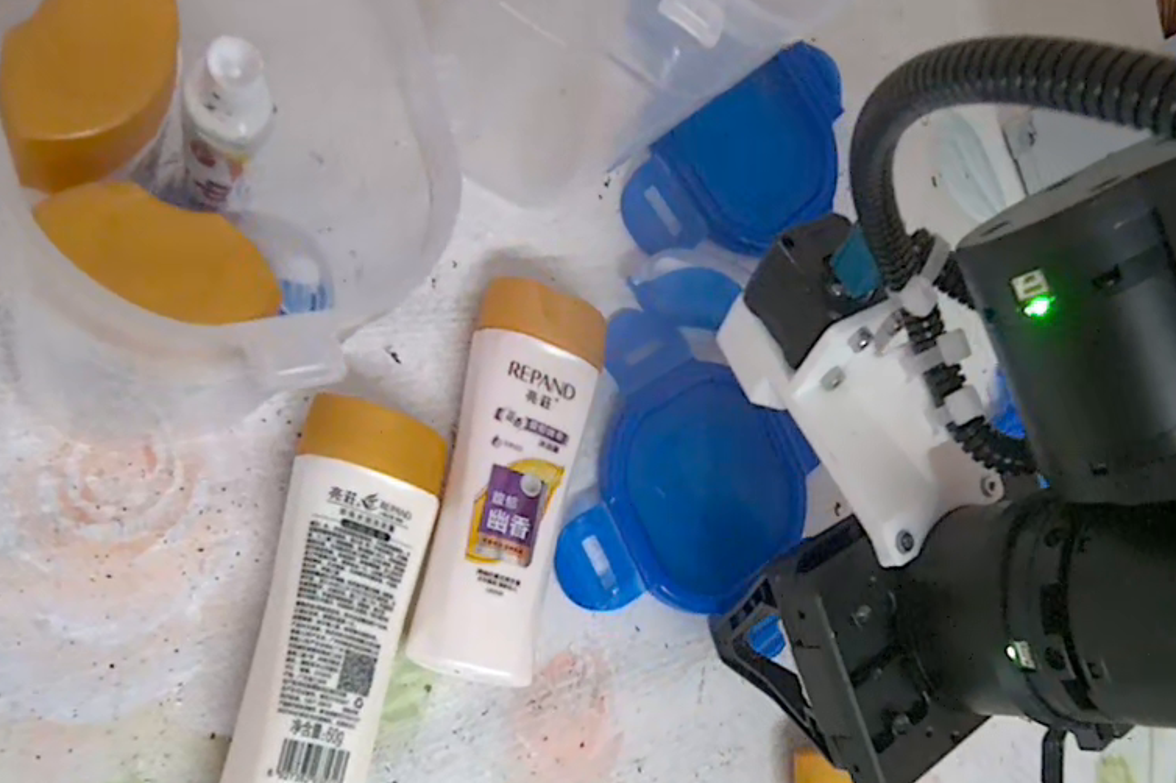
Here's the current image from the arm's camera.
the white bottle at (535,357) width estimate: 3.5 centimeters.
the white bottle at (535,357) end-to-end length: 12.0 centimeters.
